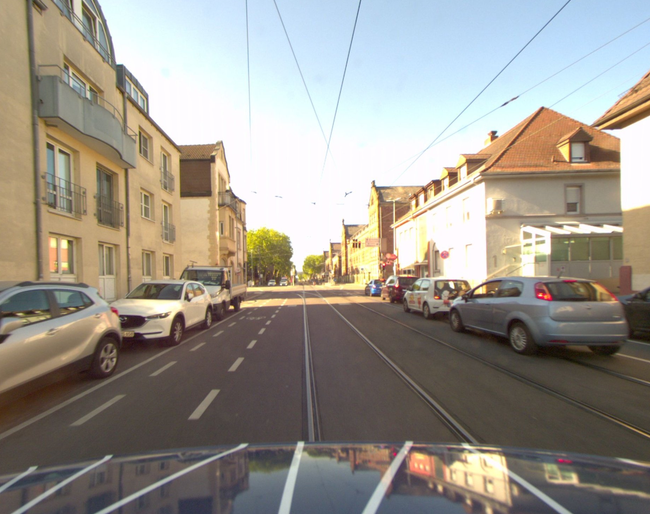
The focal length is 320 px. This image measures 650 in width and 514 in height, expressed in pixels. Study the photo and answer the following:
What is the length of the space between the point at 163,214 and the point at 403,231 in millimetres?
26606

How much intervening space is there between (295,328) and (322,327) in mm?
885

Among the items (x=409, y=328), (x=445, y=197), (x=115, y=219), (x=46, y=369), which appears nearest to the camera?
(x=46, y=369)

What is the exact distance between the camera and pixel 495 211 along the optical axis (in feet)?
68.3

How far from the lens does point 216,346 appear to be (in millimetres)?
8111

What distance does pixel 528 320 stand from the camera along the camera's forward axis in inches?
235

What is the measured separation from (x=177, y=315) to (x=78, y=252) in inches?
185

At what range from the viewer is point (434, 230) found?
2866cm

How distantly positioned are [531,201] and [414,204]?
16112 mm

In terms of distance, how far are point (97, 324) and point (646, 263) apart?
15.7 metres

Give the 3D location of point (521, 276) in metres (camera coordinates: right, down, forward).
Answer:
(11.97, 1.30, 20.66)

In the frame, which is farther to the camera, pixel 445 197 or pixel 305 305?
pixel 445 197

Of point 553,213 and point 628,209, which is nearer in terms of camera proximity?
point 628,209

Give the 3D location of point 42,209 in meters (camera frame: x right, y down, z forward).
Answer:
(-7.67, -1.28, 8.20)

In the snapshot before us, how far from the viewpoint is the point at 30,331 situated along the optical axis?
3.84 meters

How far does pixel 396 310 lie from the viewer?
1481 centimetres

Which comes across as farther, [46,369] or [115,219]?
[115,219]

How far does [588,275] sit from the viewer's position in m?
18.7

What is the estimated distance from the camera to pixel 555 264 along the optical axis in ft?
61.0

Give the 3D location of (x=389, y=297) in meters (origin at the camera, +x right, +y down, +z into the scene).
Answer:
(3.74, 2.48, 19.39)

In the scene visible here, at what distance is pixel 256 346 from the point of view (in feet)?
25.7

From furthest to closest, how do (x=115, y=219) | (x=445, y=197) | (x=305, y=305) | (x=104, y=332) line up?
1. (x=445, y=197)
2. (x=305, y=305)
3. (x=115, y=219)
4. (x=104, y=332)

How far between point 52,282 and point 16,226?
1.94m
